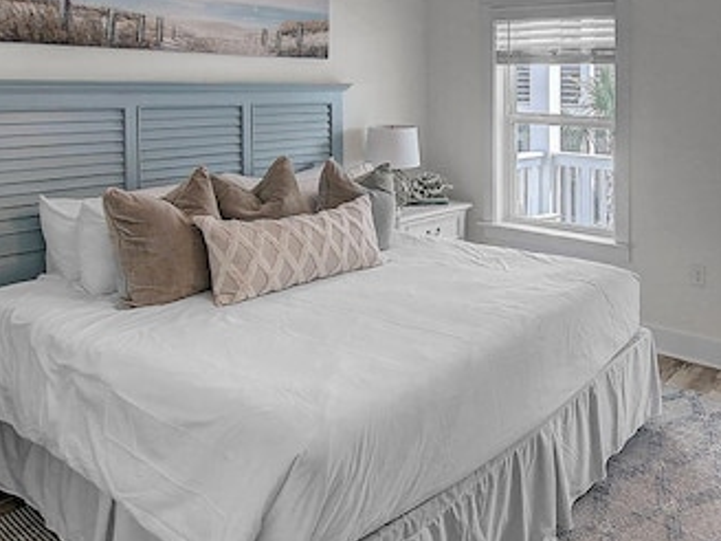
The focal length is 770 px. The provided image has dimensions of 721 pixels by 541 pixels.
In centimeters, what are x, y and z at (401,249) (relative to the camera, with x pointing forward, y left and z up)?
(359, -20, 10)

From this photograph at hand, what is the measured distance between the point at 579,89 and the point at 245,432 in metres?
3.30

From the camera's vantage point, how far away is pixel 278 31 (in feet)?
13.3

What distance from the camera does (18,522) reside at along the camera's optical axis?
2.95 meters

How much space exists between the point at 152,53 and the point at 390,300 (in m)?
1.74

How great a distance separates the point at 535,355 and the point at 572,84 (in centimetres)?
254

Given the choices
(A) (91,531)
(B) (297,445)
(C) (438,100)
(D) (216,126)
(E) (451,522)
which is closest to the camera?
(B) (297,445)

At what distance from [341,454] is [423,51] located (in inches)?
145

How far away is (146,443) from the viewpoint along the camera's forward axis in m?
2.19

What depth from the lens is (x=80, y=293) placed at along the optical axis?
9.88 ft

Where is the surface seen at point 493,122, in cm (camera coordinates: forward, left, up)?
(473, -84, 93)

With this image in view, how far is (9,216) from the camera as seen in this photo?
327 centimetres

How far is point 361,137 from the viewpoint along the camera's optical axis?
462cm

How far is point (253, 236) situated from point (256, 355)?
0.76m

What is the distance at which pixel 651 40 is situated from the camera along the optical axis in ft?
12.8

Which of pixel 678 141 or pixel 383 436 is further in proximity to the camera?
pixel 678 141

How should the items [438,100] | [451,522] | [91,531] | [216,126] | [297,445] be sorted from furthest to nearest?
[438,100] > [216,126] > [91,531] > [451,522] > [297,445]

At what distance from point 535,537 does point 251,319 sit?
3.75ft

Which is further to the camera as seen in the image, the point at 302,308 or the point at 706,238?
the point at 706,238

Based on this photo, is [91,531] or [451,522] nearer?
[451,522]

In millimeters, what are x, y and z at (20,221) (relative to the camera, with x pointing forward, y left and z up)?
(3300, 1314, 207)

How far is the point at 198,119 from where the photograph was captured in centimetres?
377

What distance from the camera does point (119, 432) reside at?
7.50 feet
